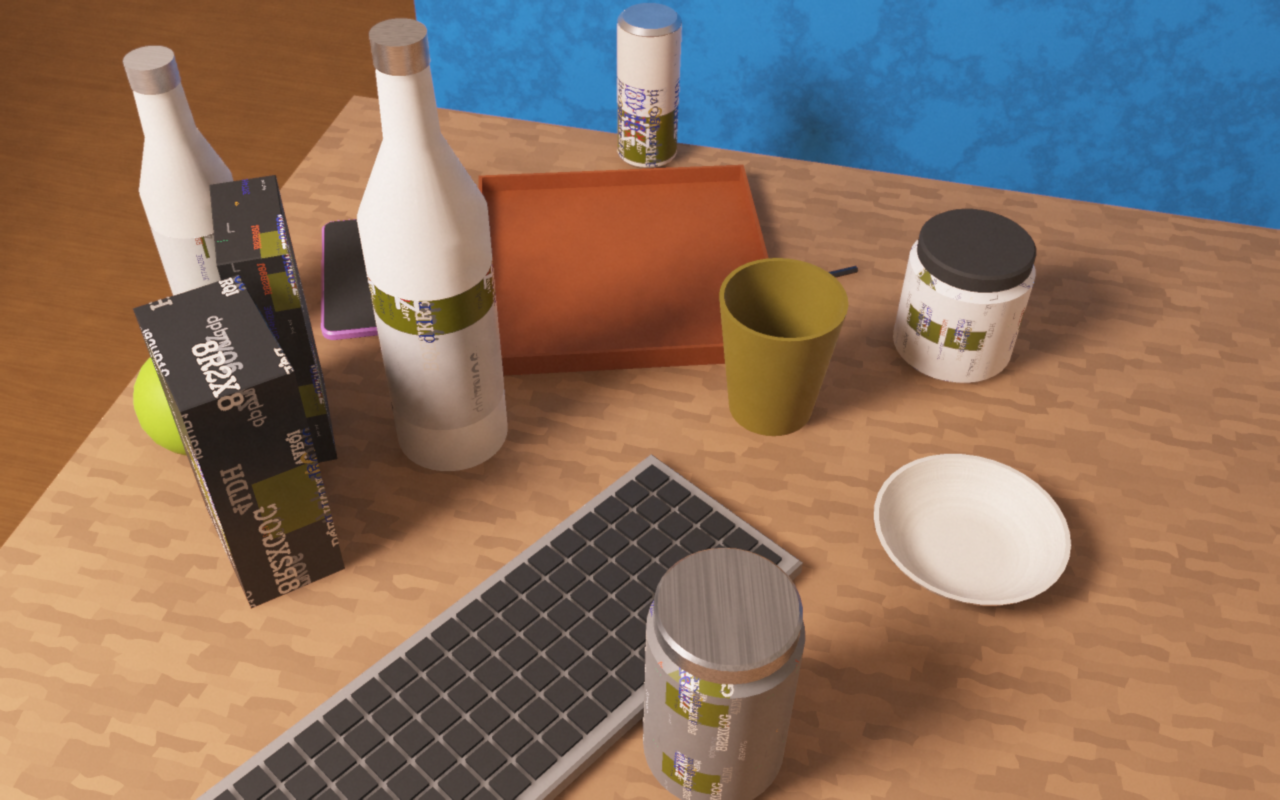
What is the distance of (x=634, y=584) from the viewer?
0.737m

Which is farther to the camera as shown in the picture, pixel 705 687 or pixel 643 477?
pixel 643 477

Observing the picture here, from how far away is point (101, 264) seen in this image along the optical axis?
2.363 meters

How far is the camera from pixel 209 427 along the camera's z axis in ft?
2.088

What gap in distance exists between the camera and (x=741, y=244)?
3.276 feet

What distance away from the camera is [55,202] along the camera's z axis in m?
2.504

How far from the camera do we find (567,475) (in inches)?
32.33

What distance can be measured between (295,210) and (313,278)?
96 mm

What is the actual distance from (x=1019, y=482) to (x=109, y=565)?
0.580m

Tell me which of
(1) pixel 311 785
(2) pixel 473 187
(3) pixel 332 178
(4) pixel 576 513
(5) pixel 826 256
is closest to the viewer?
(1) pixel 311 785

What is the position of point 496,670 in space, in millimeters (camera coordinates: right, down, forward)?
(-82, 154, 693)

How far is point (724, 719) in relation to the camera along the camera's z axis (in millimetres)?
584

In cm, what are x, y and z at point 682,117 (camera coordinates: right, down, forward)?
(4.6, -30.4, 131.1)

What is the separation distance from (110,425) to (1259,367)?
832 millimetres

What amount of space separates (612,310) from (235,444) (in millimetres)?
358

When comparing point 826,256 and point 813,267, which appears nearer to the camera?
point 813,267

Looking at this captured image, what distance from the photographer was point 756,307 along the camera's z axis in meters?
0.847
